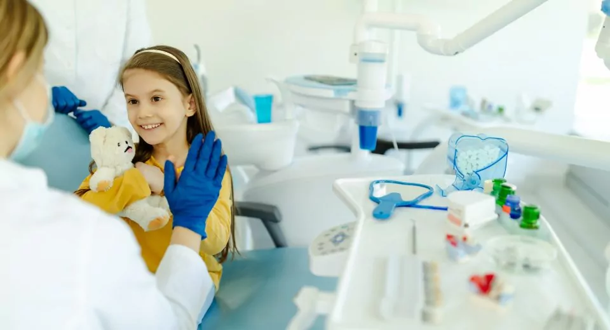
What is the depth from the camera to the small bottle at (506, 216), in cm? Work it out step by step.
Edge pixels: (496, 204), (513, 228)
Real size across the view ≈ 4.6 cm
Size in pixels = √((513 - 496)² + (228 - 204)²) = 29 px
Focal length ≈ 500 px
Depth = focal length × real size / size in pixels = 500 × 4.6 / 29 = 79.3 cm
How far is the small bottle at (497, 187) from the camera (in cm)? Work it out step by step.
Edge pixels: (503, 178), (492, 195)
Real size across the view ≈ 3.5 cm
Size in pixels = √((503 - 492)² + (195 - 178)²) = 20 px
Depth = focal length × real size / size in pixels = 500 × 3.5 / 20 = 87.5 cm
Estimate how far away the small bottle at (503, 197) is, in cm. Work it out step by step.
Edge pixels: (509, 183), (499, 215)
Real size across the view ≈ 5.5 cm
Size in pixels = √((509 - 499)² + (215 - 183)²) = 34 px
Depth = focal length × real size / size in pixels = 500 × 5.5 / 34 = 80.9 cm
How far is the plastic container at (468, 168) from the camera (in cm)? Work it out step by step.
Edge pixels: (440, 194), (505, 140)
Real size across the view ≈ 15.9 cm
Size in pixels = √((505 - 440)² + (194 - 140)²) = 85 px
Depth = focal length × real size / size in pixels = 500 × 15.9 / 85 = 93.5 cm
